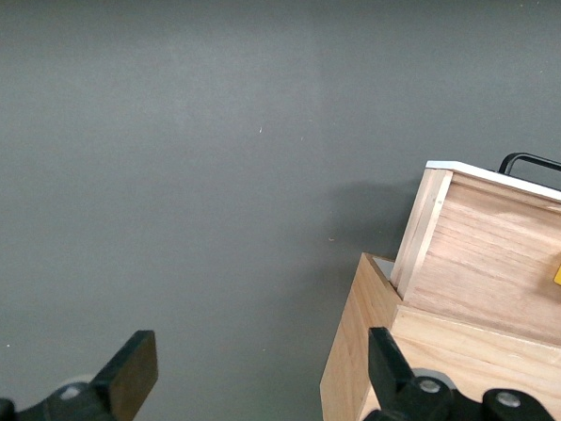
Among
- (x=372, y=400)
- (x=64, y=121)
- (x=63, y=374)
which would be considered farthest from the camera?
(x=63, y=374)

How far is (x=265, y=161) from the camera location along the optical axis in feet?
1.868

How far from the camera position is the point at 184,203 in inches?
23.11

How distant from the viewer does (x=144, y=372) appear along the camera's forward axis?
13.8cm

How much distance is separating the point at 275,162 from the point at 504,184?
0.313 meters

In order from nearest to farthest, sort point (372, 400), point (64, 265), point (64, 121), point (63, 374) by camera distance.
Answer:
1. point (372, 400)
2. point (64, 121)
3. point (64, 265)
4. point (63, 374)

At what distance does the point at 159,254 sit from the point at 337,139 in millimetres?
343

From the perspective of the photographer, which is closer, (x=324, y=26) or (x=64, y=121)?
(x=324, y=26)

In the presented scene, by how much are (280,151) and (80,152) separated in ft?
1.030

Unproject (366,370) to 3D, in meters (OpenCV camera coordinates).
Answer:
(0.103, 0.191, 0.429)

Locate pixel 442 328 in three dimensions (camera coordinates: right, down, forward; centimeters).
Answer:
(17.5, 12.7, 38.7)

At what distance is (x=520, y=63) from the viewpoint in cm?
52.9

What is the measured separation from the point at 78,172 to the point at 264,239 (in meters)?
0.314

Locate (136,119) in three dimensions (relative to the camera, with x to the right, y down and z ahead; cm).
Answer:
(-22.0, -14.0, 56.3)

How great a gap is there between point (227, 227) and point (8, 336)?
44.6cm

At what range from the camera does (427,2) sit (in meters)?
0.517

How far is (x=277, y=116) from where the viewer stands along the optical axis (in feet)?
1.821

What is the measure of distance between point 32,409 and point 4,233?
632 mm

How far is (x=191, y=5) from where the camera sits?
528mm

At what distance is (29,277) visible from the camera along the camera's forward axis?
62.2 cm

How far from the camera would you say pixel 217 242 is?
0.598m

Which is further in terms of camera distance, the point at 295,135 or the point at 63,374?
the point at 63,374

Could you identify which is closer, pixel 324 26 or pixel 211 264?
pixel 324 26
